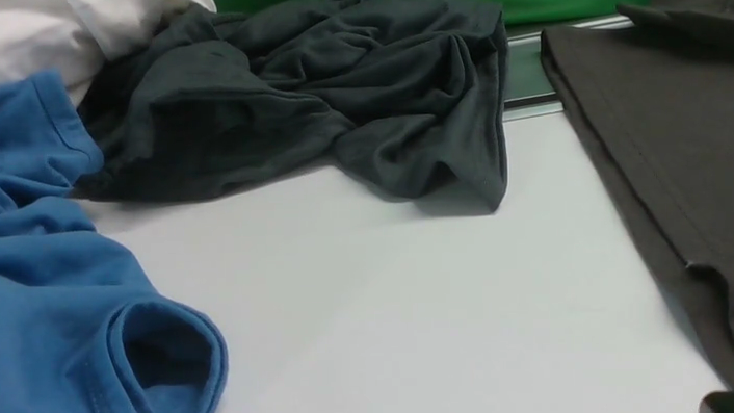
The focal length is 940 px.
In the real scene, the spot at pixel (x=530, y=160) and the spot at pixel (x=556, y=110) are separated by 6 centimetres, point to point.
The distance separating the spot at pixel (x=550, y=250) and the spot at pixel (x=722, y=58) is roughly 21 centimetres.
Measured from the camera, the spot at pixel (x=550, y=250) is 43 centimetres away.
The spot at pixel (x=556, y=110) appears at a camera distance of 54 centimetres.
The real-world distance between the spot at pixel (x=422, y=264) and the spot at pixel (x=376, y=197) is approximately 7 centimetres.
